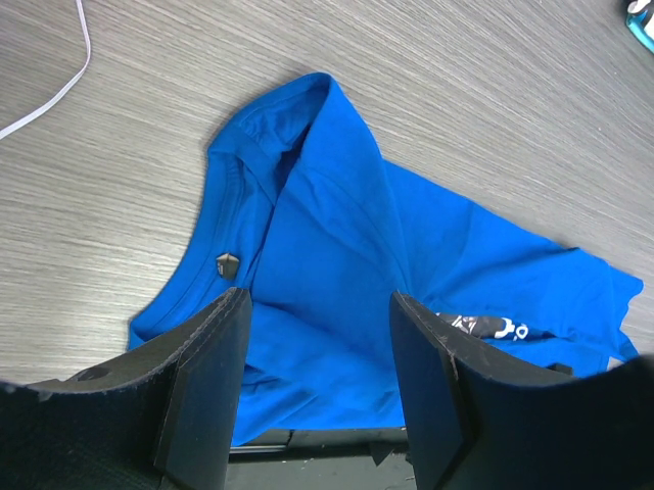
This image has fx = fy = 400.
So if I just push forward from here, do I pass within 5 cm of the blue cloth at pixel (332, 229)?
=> no
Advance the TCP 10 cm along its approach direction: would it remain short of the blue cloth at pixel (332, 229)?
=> yes
